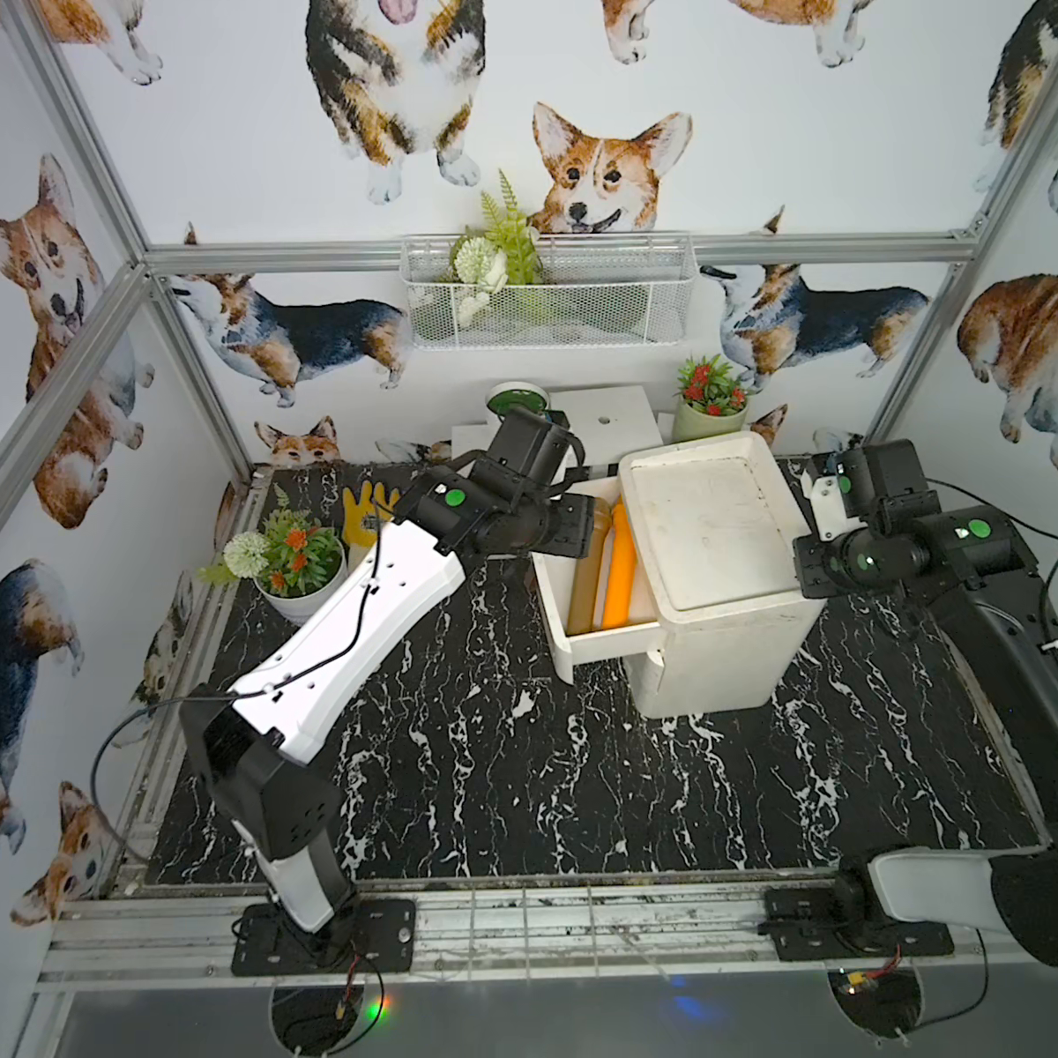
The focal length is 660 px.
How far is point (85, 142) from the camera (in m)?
0.804
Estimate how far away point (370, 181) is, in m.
0.880
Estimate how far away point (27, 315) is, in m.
0.738
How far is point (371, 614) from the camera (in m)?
0.475
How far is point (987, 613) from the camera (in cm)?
46.6
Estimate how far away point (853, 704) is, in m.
0.936
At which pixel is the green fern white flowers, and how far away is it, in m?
(503, 248), 0.826 m
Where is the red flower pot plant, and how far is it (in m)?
(711, 398), 0.947 m
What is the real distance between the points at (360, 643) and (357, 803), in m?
0.492
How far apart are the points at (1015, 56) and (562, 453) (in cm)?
77.1
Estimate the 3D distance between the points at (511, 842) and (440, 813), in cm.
9.8
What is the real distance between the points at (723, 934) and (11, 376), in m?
1.016
